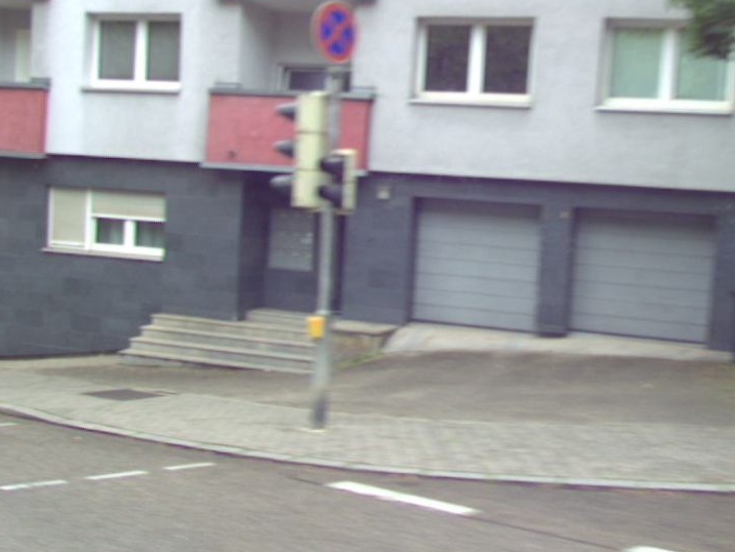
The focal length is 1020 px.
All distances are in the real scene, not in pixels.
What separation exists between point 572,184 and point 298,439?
23.0 feet

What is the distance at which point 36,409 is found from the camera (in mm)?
12679

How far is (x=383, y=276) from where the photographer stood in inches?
646

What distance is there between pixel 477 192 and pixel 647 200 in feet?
8.58

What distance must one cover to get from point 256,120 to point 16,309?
5.96 meters

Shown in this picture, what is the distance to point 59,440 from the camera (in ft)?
35.2

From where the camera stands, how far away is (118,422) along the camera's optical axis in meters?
11.9

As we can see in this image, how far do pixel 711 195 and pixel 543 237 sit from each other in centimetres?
259

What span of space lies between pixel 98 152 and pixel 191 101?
1983mm

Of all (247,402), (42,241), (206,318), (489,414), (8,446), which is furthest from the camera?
(42,241)

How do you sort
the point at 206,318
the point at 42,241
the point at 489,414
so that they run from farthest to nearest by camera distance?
1. the point at 42,241
2. the point at 206,318
3. the point at 489,414

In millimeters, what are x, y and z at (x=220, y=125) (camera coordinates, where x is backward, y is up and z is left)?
(-16943, 2367, 2361)

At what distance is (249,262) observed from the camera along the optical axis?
17747mm

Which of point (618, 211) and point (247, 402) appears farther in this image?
point (618, 211)

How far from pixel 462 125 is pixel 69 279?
25.5ft

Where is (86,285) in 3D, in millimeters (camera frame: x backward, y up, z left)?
(-18529, -174, 4910)

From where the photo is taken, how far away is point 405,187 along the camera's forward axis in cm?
1616

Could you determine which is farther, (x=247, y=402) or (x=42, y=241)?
(x=42, y=241)

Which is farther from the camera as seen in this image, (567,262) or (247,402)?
(567,262)

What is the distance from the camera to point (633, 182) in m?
14.7

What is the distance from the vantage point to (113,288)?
18.3 metres

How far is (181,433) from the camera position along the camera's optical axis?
10.7m

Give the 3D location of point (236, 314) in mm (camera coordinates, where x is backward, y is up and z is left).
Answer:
(-17402, -635, 2168)
